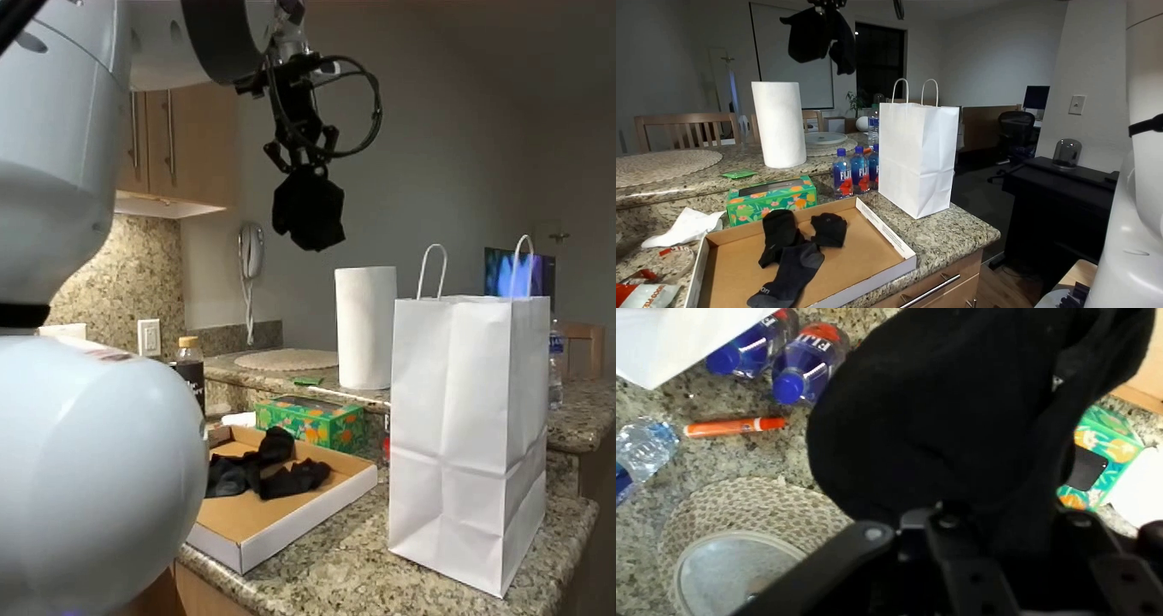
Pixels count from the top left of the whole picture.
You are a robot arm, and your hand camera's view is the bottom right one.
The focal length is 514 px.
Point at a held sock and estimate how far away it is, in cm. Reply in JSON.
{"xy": [948, 396], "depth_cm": 14.3}
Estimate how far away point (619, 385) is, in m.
0.640
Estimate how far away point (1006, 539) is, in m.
0.127
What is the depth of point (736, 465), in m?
0.671
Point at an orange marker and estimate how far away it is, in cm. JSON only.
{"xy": [732, 426], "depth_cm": 62.8}
